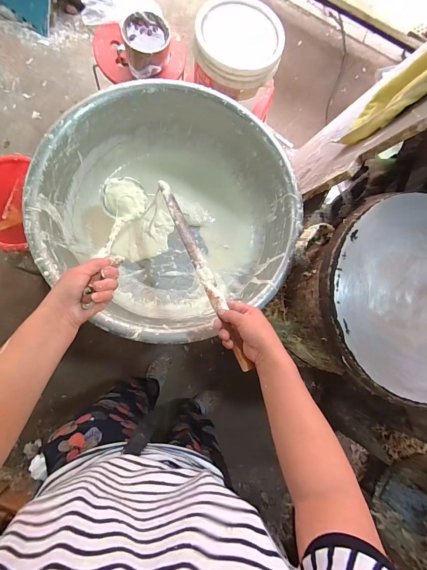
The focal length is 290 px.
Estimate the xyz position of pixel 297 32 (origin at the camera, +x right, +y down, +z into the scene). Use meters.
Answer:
(0.468, -1.401, 1.611)

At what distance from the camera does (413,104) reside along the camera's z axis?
21.19 inches

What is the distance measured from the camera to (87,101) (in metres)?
0.624

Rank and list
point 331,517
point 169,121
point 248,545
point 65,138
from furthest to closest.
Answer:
1. point 169,121
2. point 65,138
3. point 331,517
4. point 248,545

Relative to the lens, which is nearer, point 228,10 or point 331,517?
point 331,517

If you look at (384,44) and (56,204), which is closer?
(56,204)

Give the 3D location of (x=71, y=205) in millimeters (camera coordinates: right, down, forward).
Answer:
(-350, -195, 703)

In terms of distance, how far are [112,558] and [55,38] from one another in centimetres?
197.9

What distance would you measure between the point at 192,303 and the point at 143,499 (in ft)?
1.646

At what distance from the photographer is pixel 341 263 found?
0.508 m

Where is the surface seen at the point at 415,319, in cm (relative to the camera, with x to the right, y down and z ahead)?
(34.8, 6.0, 50.1)

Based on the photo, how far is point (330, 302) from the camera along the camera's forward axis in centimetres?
50.2

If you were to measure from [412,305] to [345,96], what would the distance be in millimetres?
1651

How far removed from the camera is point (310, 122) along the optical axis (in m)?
1.614

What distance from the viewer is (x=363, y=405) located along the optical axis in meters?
1.102

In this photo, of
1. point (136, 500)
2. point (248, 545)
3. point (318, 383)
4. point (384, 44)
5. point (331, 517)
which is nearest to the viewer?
point (248, 545)

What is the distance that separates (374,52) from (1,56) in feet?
6.604

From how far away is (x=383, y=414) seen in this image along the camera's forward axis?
1.025 metres

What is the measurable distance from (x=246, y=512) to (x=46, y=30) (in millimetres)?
2007

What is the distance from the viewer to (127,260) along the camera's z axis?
0.770 meters

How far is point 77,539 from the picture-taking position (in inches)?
8.70

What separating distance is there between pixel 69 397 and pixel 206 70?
125.4 cm

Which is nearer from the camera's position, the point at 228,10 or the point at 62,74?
the point at 228,10
